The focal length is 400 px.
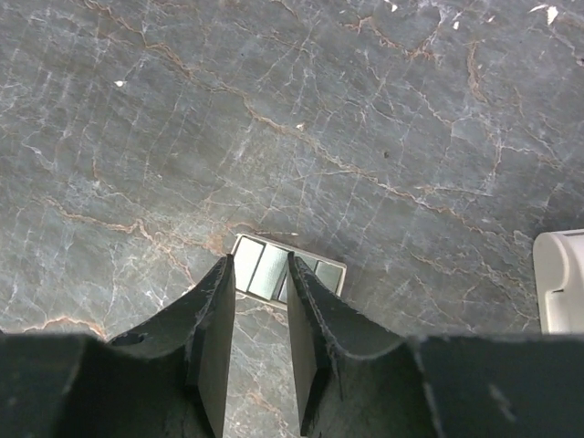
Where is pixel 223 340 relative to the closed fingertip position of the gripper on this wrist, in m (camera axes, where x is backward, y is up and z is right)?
(0.045, -0.015, -0.006)

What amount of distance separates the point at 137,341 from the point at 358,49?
0.597ft

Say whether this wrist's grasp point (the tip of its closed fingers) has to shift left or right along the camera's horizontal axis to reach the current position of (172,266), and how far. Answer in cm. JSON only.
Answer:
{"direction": "left", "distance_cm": 5.4}

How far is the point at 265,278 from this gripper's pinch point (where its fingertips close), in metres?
0.050

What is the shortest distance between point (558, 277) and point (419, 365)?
0.581ft

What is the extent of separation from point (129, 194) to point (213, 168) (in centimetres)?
5.2

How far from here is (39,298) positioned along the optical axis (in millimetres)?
223

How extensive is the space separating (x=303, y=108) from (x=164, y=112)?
0.251 ft

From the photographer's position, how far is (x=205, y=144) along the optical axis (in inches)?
8.32

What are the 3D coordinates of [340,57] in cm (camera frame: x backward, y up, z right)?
(-20.4, 8.3, 2.5)

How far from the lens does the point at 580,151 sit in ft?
0.637

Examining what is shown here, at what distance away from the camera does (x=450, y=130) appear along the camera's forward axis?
199 mm

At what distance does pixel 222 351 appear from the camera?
10.2 centimetres

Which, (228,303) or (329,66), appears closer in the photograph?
(228,303)

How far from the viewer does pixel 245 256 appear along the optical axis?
0.198 metres

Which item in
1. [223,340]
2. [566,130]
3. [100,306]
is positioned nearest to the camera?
[223,340]

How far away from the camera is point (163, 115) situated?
0.213m

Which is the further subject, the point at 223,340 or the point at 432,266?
the point at 432,266

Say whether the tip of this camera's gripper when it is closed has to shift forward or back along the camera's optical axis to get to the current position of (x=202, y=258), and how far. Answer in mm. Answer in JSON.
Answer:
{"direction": "forward", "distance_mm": 64}

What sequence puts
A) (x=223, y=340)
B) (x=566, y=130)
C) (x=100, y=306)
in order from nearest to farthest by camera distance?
(x=223, y=340)
(x=566, y=130)
(x=100, y=306)

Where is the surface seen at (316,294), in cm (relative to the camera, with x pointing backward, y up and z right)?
(-10.5, -2.0, 0.6)

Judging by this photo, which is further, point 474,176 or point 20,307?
point 20,307

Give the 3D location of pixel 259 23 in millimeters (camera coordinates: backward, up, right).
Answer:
(-207, 103, -17)

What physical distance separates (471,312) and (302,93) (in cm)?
13.9

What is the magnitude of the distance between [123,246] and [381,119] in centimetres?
15.6

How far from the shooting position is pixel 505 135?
197mm

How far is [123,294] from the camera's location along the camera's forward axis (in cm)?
21.8
